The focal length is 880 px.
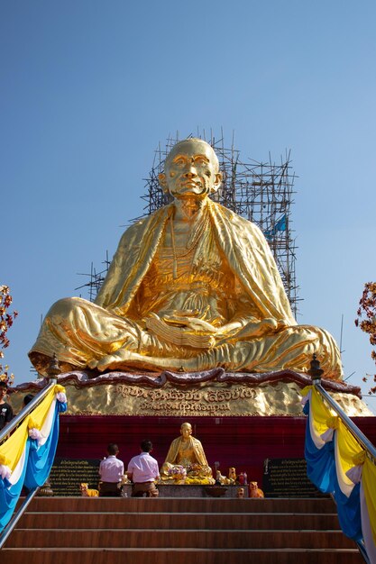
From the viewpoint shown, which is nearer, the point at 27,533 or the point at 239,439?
the point at 27,533

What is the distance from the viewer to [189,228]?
12555 millimetres

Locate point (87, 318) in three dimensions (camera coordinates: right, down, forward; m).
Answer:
(-1.25, 0.46, 10.95)

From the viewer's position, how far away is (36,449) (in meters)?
6.15

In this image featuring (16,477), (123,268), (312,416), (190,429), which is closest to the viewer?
(16,477)

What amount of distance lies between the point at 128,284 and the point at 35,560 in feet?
22.7

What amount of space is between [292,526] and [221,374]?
451 cm

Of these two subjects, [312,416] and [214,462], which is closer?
[312,416]

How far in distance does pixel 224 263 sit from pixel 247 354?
191 centimetres

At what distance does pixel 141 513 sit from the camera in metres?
5.89

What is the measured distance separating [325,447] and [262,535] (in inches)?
37.8

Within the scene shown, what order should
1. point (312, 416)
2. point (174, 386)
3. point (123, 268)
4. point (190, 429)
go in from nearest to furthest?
1. point (312, 416)
2. point (190, 429)
3. point (174, 386)
4. point (123, 268)

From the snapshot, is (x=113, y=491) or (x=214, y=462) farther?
(x=214, y=462)

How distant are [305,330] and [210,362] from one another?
49.2 inches

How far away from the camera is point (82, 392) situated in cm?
1014

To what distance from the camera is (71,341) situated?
10.8 metres

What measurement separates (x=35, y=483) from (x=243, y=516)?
1477 mm

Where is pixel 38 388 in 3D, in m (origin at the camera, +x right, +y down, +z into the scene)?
(-1.75, 1.25, 10.24)

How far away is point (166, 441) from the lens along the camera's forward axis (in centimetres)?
969

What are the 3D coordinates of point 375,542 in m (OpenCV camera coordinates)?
(1.02, 1.41, 4.75)

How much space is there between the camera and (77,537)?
5.60 m

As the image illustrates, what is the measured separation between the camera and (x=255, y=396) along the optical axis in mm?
10047

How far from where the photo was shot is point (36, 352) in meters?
10.8
